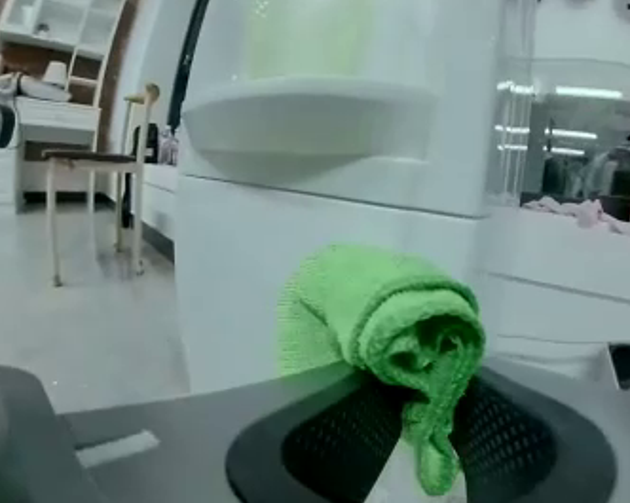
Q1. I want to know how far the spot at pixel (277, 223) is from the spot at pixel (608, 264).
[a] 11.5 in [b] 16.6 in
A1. b

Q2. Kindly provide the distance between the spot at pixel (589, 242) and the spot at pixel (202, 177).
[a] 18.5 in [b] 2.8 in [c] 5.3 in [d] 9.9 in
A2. a

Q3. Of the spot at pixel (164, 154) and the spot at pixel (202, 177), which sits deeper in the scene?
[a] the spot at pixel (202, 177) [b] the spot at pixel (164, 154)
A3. b

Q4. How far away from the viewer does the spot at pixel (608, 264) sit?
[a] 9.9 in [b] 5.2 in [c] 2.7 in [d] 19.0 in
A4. a

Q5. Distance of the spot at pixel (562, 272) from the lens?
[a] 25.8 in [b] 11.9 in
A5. b

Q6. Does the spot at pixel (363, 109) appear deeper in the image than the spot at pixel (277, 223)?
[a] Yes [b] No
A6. b

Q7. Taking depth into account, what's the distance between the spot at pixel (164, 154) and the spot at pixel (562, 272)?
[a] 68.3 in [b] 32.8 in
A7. a

